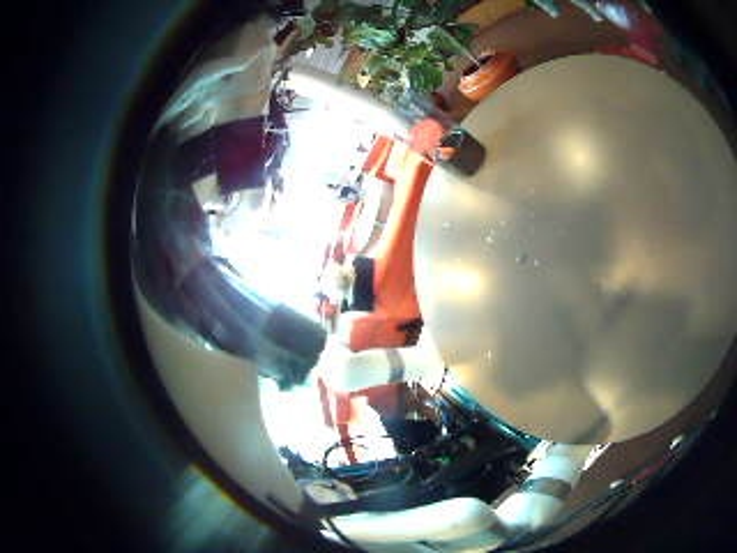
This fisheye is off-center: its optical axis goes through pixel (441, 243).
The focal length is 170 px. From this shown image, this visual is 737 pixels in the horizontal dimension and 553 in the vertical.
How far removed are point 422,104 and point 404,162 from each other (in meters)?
1.659

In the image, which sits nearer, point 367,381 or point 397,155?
point 367,381

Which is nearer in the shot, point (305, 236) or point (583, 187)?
point (583, 187)

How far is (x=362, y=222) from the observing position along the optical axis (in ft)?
7.322

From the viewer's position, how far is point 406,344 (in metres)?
1.676

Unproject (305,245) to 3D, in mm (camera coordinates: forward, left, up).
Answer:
(3551, 3383, -47)

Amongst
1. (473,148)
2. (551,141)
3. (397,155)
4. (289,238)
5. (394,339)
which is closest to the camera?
(551,141)

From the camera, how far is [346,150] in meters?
4.252

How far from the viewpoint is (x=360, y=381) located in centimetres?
30.1

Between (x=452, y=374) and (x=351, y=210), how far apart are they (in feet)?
12.016

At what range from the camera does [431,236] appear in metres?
0.511

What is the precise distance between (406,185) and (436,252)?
0.753m

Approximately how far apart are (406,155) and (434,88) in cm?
102.7

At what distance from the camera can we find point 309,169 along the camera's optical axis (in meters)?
3.682

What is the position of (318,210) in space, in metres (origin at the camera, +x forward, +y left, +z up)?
(3.696, 3.080, 0.814)

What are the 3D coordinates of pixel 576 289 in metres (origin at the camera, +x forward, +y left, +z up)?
(0.210, -0.198, -0.067)

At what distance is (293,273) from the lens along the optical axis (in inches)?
127.89

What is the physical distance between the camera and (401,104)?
11.26 inches

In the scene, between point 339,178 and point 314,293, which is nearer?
point 314,293

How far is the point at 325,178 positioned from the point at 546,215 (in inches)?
202.73

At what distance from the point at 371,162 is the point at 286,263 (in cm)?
308.6

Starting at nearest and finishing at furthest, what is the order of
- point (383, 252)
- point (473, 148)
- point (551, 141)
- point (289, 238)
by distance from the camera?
point (551, 141)
point (473, 148)
point (383, 252)
point (289, 238)

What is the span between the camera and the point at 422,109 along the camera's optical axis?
0.305 m
